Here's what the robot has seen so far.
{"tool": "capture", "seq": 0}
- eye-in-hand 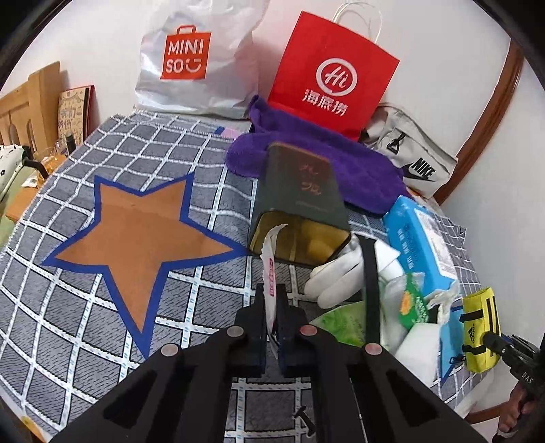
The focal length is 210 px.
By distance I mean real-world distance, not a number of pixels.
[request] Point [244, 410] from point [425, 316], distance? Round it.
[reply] 8 inches or so.
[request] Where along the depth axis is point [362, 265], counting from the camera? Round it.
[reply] Depth: 7 inches.
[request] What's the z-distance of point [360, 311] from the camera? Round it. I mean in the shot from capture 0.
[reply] I'd say 6 inches.
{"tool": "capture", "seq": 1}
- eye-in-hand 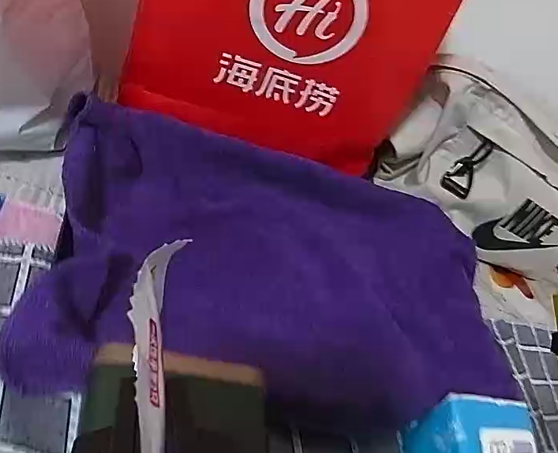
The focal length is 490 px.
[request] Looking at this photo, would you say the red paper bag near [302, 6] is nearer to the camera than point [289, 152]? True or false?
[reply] True.
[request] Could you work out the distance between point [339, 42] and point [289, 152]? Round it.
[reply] 4 inches or so.
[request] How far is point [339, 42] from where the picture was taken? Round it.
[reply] That's 14 inches.
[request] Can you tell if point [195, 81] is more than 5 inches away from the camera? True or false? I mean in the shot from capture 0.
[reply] True.
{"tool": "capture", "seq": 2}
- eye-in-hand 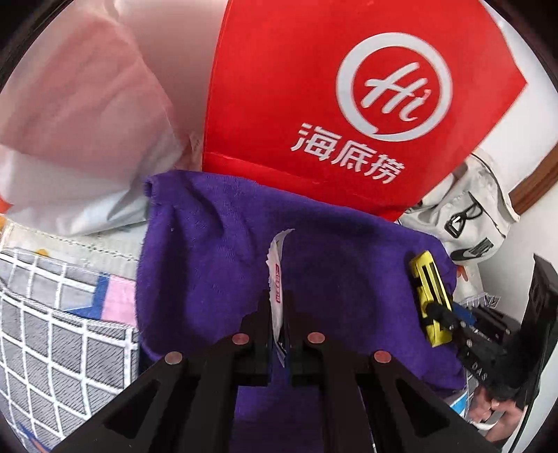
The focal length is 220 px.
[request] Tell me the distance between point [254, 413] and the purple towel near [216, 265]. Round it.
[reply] Looks like 5 inches.
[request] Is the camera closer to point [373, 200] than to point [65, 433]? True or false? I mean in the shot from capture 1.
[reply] False.
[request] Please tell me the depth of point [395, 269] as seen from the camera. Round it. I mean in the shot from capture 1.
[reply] I'd say 16 inches.
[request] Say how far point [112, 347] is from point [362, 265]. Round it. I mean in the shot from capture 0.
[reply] About 8 inches apart.
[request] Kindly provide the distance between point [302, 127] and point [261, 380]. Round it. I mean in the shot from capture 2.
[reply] It's about 6 inches.
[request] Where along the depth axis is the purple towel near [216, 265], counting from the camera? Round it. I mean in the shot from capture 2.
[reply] Approximately 6 inches.
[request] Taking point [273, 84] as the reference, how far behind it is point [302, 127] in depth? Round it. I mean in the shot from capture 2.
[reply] Looks like 1 inch.
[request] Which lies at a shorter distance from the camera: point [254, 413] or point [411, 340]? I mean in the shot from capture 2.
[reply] Point [254, 413] is closest.
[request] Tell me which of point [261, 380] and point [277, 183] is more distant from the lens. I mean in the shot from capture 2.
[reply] That's point [277, 183].
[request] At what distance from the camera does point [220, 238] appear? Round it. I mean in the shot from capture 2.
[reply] Roughly 7 inches from the viewpoint.
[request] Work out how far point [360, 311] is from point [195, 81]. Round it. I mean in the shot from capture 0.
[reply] Estimated: 16 inches.
